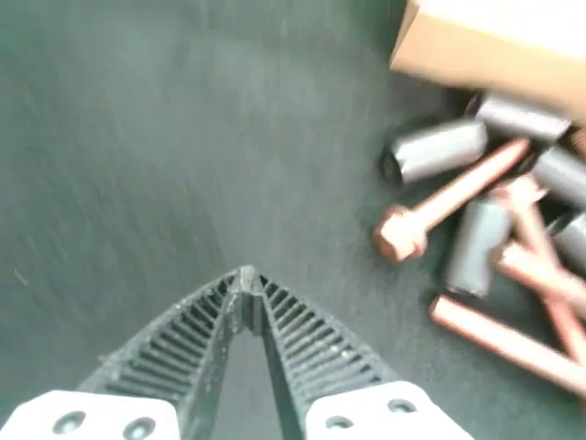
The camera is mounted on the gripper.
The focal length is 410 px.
Width-wise, the sleeve comes in at 0.018 m.
The physical length of the sleeve comes to roughly 0.041 m.
Going straight from the bolt at x=444, y=204 to the sleeve at x=439, y=151 covers 0.020 m.
The bolt has a depth from the camera of 0.154 m.
The sleeve appears at a camera distance of 0.156 m.
